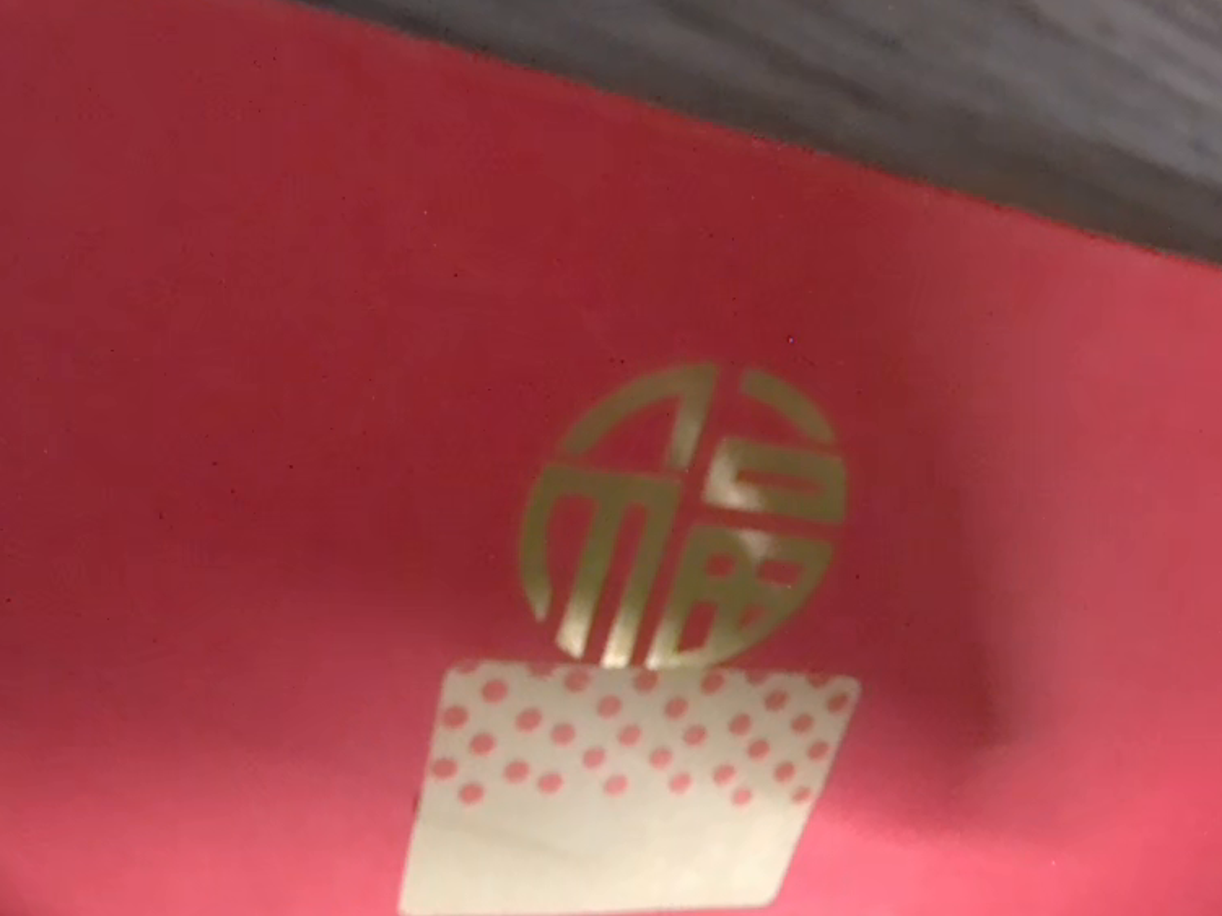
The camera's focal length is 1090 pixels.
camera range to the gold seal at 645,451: 7.5cm
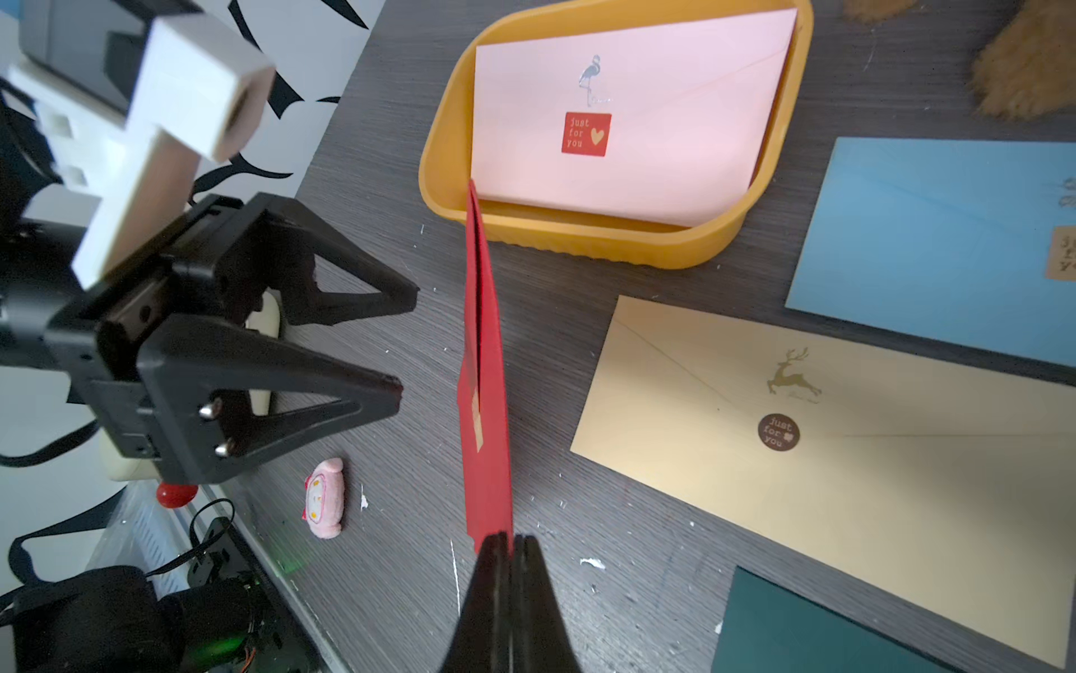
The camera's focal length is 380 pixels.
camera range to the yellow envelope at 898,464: 18.8cm
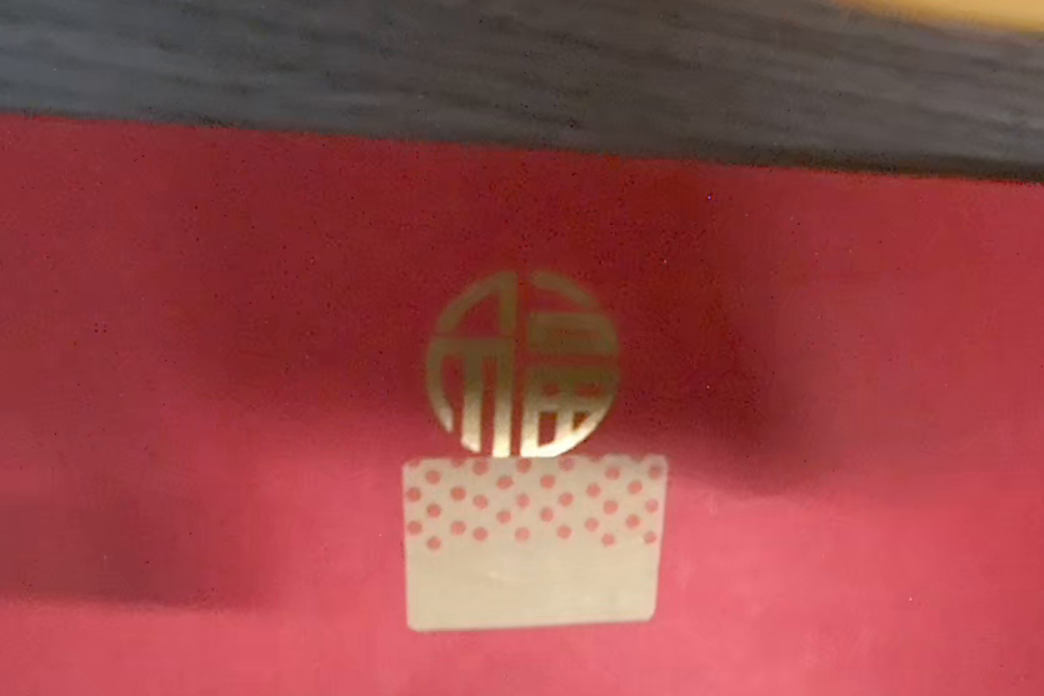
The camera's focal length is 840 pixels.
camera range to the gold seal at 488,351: 10.7cm
